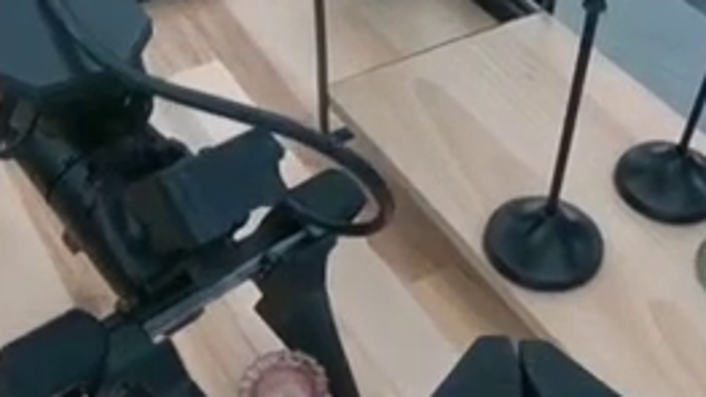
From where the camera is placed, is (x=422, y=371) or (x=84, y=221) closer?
(x=84, y=221)

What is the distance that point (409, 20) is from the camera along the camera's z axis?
2.457 feet

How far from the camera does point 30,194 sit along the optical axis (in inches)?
23.76

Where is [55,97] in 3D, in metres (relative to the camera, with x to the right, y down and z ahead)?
(-0.107, -0.036, 0.329)

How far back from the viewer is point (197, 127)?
64.7 centimetres

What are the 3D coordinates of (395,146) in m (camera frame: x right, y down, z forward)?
(0.029, -0.033, 0.564)

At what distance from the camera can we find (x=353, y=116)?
1.922 feet

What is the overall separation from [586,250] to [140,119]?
26.3 cm

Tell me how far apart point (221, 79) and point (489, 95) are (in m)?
0.219

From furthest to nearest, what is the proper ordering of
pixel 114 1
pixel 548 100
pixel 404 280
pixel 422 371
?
pixel 548 100, pixel 404 280, pixel 422 371, pixel 114 1

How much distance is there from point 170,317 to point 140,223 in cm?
4.0

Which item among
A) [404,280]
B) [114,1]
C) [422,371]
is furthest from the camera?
[404,280]

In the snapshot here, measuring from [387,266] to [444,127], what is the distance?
0.333 feet

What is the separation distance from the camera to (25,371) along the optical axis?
0.340m

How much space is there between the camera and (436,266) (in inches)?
21.72

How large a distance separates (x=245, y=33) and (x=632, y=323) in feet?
1.373

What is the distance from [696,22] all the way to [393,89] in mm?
1968

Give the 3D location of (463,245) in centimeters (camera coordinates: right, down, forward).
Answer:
(6.5, 2.8, 50.6)

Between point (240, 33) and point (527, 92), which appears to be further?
point (240, 33)

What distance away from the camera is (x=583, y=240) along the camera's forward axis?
1.615 ft

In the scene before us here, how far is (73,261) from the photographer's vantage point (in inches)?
22.08

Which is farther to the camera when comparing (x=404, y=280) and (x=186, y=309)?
(x=404, y=280)

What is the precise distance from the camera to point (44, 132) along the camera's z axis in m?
0.356
